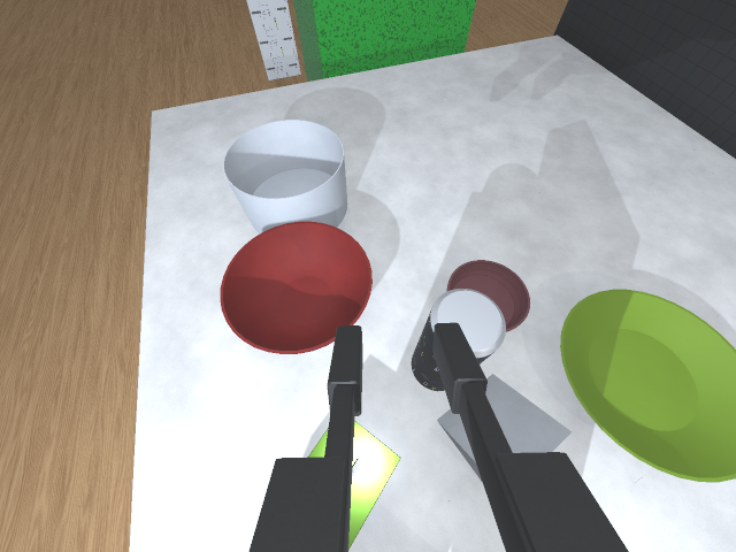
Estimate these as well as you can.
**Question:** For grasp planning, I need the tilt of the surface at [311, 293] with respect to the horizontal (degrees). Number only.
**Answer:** 0

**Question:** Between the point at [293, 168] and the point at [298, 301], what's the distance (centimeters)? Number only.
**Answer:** 23.2

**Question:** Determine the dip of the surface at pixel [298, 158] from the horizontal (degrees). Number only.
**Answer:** 89

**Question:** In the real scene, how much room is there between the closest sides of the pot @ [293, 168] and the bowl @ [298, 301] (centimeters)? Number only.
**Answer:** 0.5

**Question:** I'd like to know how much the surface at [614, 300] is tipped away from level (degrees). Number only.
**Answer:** 33

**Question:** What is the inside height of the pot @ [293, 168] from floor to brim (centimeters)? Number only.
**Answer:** 8.0

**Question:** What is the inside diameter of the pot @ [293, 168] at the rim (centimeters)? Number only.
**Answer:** 14.5

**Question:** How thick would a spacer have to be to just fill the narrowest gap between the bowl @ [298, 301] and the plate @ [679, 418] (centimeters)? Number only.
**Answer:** 20.3

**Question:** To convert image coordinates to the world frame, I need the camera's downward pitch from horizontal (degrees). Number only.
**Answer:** 60

